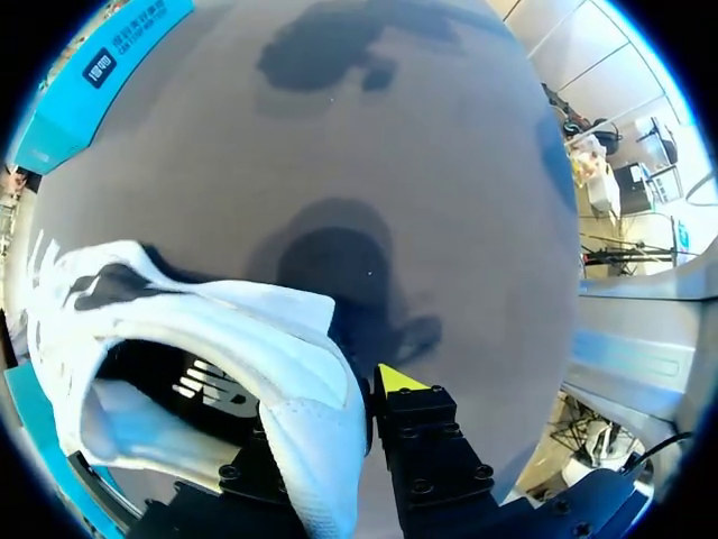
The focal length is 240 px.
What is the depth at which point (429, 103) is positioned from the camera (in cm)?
16.3

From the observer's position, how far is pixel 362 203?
0.154 m

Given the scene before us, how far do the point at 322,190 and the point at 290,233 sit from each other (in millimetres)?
36

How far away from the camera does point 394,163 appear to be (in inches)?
6.20

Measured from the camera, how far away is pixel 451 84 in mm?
167

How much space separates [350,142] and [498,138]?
146 millimetres

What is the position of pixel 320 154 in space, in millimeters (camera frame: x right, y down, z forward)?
(-26, -85, 152)

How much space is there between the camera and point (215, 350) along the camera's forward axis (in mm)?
71

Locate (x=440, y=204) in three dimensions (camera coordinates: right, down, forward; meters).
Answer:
(0.060, -0.051, 0.161)

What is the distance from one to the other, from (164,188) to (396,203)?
18.7 centimetres

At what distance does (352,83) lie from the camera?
6.13 inches

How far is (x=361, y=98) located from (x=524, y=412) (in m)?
0.335

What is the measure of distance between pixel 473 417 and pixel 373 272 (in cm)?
15.6

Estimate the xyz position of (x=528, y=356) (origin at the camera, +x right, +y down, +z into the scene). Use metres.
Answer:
(0.160, 0.076, 0.169)

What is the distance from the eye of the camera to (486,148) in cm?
16.8

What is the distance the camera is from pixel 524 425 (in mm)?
170

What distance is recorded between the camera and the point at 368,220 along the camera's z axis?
154 mm

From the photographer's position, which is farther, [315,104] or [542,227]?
[542,227]

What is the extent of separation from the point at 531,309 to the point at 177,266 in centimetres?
29.2
